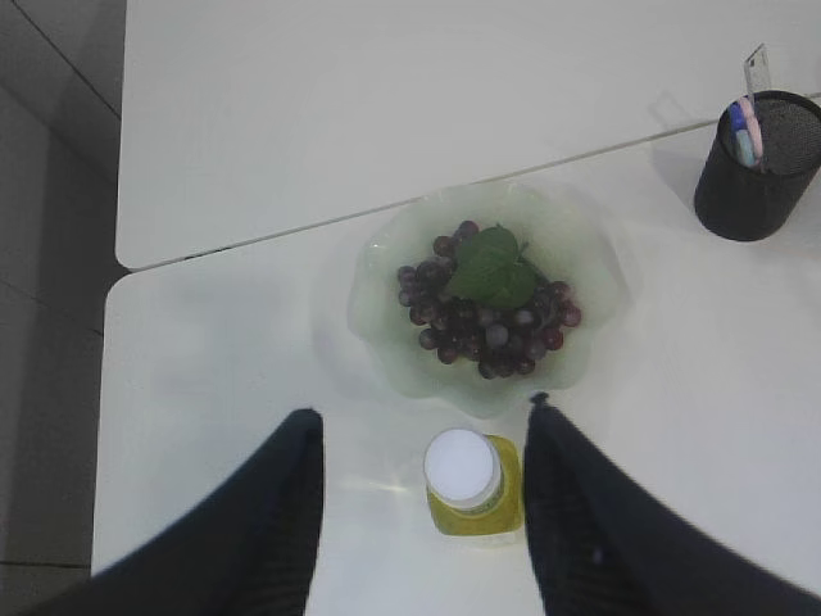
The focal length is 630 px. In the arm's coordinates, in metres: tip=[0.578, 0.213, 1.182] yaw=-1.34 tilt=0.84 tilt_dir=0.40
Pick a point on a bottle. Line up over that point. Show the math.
Bottle: pixel (471, 467)
Spot straight below the gripper: (513, 564)
Offset right in the picture ≈ -0.011 m
Offset up in the picture ≈ 0.037 m
Picture right, in the arm's axes = (cos(yaw), sin(yaw)) = (cos(-1.34), sin(-1.34)) = (0.229, -0.973)
Picture up, in the arm's axes = (-sin(yaw), cos(yaw)) = (0.973, 0.229)
Move = offset right · picture right + offset up · picture up = -0.011 · (0.229, -0.973) + 0.037 · (0.973, 0.229) = (0.033, 0.019) m
New position = tip + move = (0.578, 0.213) + (0.033, 0.019) = (0.611, 0.232) m
Length of the move = √(0.033² + 0.019²) = 0.038 m
Lined up already (within 0.02 m)? 0.038 ≥ 0.02, so no
